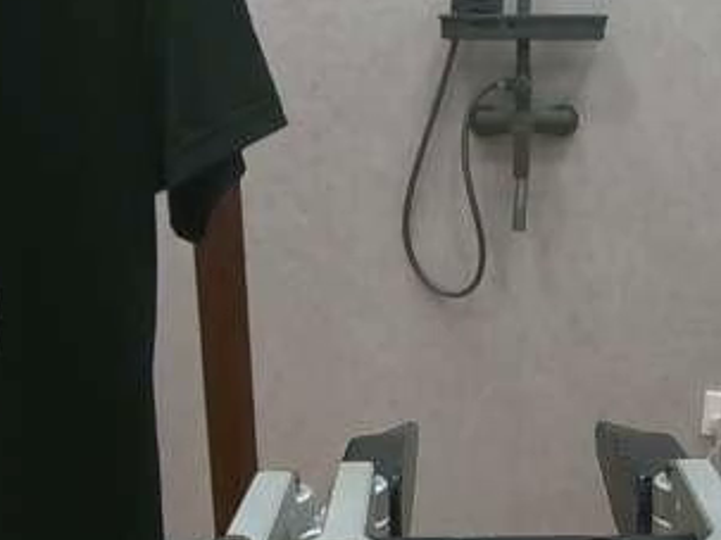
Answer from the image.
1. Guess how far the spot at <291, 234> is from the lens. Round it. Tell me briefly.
Estimated at 1.7 metres.
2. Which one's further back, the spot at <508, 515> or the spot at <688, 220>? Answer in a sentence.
My answer is the spot at <508, 515>.
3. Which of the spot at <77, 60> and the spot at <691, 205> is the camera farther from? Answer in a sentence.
The spot at <691, 205> sits farther back.
